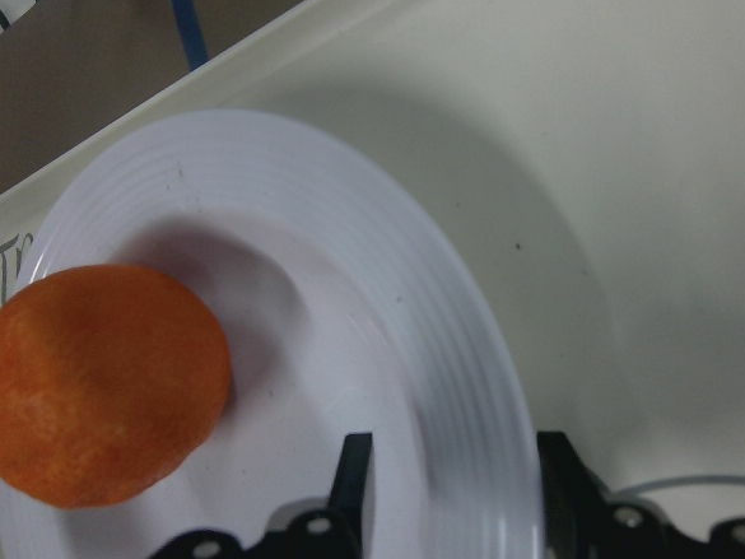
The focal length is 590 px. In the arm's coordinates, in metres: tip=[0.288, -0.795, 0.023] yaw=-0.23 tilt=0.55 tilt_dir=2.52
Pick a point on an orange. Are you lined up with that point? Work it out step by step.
Orange: pixel (115, 354)
Spot straight below the gripper: (455, 470)
Offset right in the picture ≈ -0.074 m
Offset up in the picture ≈ 0.033 m
Picture right, in the arm's axes = (cos(yaw), sin(yaw)) = (cos(-0.23), sin(-0.23)) = (0.974, -0.228)
Picture up, in the arm's axes = (-sin(yaw), cos(yaw)) = (0.228, 0.974)
Move = offset right · picture right + offset up · picture up = -0.074 · (0.974, -0.228) + 0.033 · (0.228, 0.974) = (-0.065, 0.049) m
Target = tip + move = (0.288, -0.795) + (-0.065, 0.049) = (0.223, -0.746) m
Length of the move = √((-0.065)² + 0.049²) = 0.081 m
Lined up (within 0.02 m)? 0.081 ≥ 0.02, so no
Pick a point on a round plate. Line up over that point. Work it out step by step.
Round plate: pixel (361, 326)
Spot straight below the gripper: (455, 470)
Offset right in the picture ≈ -0.031 m
Offset up in the picture ≈ 0.039 m
Picture right, in the arm's axes = (cos(yaw), sin(yaw)) = (cos(-0.23), sin(-0.23)) = (0.974, -0.228)
Picture up, in the arm's axes = (-sin(yaw), cos(yaw)) = (0.228, 0.974)
Move = offset right · picture right + offset up · picture up = -0.031 · (0.974, -0.228) + 0.039 · (0.228, 0.974) = (-0.021, 0.045) m
Target = tip + move = (0.288, -0.795) + (-0.021, 0.045) = (0.267, -0.750) m
Length of the move = √((-0.021)² + 0.045²) = 0.050 m
Lined up already (within 0.02 m)? 0.050 ≥ 0.02, so no
